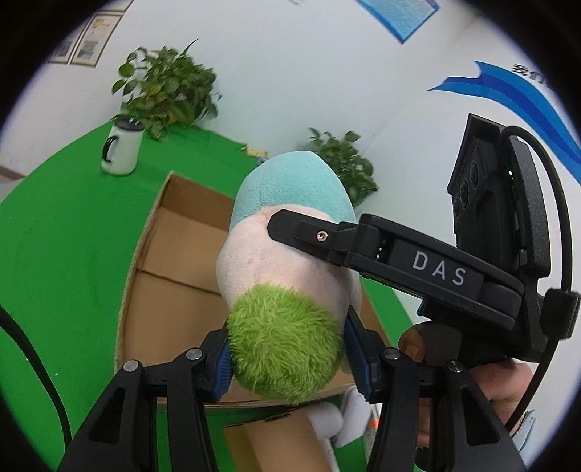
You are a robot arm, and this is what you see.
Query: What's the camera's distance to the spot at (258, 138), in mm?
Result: The depth is 1092 mm.
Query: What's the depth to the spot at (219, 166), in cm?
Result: It's roughly 71 cm from the lens.
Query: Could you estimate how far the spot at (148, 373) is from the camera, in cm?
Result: Somewhere near 7 cm.
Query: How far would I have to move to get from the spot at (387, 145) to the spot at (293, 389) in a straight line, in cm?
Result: roughly 132 cm
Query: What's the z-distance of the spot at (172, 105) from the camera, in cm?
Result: 61 cm.
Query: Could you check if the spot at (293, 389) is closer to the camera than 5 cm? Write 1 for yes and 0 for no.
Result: 0
